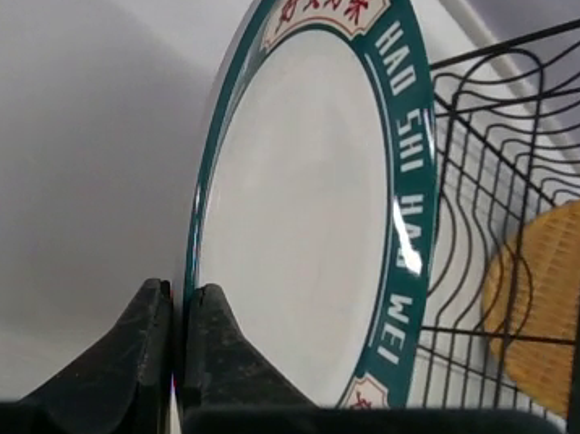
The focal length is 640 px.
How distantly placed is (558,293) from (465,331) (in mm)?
80

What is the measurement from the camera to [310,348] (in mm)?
245

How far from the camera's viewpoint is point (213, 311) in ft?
0.387

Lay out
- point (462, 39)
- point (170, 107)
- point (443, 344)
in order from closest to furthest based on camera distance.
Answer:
point (170, 107) → point (443, 344) → point (462, 39)

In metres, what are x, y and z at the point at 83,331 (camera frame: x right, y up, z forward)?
(-0.089, -0.049, 0.263)

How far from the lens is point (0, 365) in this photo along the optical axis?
0.773 feet

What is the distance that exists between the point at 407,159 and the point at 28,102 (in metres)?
0.163

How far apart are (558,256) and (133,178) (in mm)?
366

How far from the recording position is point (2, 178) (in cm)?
23.9

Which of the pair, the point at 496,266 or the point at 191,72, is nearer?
the point at 191,72

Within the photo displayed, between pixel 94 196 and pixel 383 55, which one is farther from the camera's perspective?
pixel 94 196

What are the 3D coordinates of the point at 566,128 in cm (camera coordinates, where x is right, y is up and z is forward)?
(26.0, 8.4, 63.7)

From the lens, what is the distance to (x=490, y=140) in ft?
1.831

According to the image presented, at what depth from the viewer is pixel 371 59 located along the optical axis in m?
0.248

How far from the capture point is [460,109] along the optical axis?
521mm

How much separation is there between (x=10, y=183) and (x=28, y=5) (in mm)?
75

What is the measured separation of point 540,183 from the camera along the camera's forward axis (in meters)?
0.626

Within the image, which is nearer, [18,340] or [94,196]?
[18,340]

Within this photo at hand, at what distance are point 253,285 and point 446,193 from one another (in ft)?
1.047

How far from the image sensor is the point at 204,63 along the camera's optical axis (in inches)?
12.70

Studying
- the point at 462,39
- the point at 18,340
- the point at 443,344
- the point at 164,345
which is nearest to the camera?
the point at 164,345

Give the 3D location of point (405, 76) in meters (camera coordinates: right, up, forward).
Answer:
(0.046, 0.057, 0.264)

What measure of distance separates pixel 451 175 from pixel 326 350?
0.287 meters
